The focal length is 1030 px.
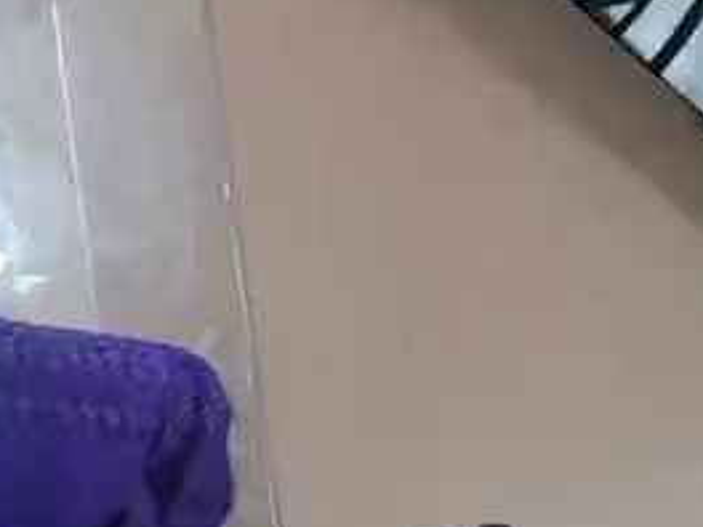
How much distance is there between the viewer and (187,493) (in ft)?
0.61

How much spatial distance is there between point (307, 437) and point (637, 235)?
0.17 meters

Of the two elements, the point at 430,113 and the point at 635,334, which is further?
the point at 635,334

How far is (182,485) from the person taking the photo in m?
0.18

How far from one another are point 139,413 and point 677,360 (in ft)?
1.02

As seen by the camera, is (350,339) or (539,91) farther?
(539,91)

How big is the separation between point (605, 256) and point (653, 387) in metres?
0.06

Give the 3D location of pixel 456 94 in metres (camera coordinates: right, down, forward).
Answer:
(0.041, -0.066, 0.405)

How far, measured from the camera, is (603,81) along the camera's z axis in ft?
1.43

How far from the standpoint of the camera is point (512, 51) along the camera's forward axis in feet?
1.37

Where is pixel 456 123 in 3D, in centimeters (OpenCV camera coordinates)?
(4.0, -5.5, 40.5)

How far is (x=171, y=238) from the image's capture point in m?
0.36

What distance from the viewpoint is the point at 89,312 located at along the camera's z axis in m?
0.34

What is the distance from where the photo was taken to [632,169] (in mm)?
439

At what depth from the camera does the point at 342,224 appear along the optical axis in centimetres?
38.3

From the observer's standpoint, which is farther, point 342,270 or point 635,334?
point 635,334

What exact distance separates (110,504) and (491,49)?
279 mm

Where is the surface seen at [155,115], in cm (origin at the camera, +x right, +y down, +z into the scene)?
(-6.8, -5.2, 35.5)

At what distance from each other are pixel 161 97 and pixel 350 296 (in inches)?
3.95

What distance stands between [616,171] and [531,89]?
52 mm

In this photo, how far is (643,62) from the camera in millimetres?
443
